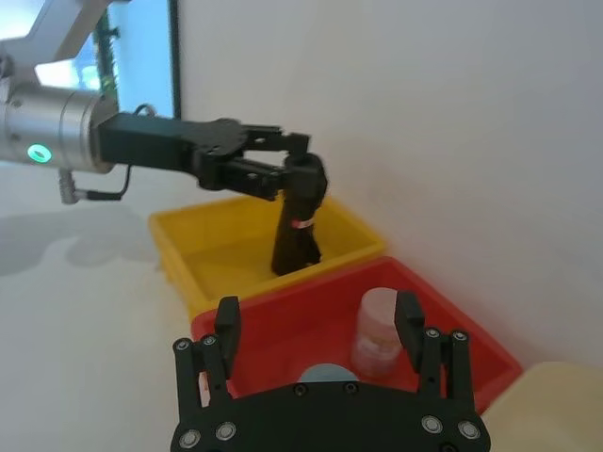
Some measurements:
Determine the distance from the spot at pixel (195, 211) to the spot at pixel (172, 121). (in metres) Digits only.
0.208
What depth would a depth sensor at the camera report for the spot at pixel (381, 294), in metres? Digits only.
0.353
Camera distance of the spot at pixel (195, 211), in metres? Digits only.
0.466
